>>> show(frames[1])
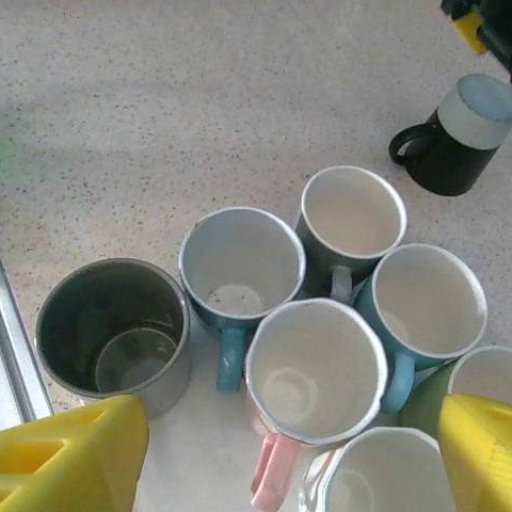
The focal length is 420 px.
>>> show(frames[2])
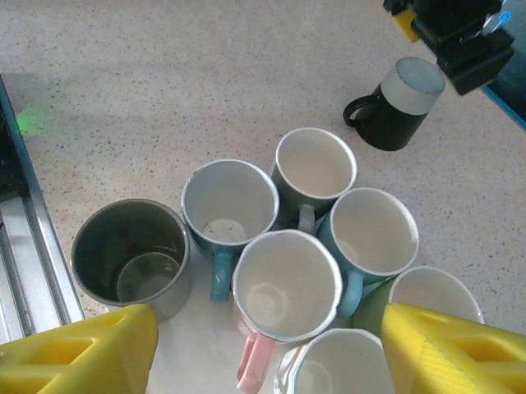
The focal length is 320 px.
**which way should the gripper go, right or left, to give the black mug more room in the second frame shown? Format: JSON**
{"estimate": "left"}

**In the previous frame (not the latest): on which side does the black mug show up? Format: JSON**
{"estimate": "right"}

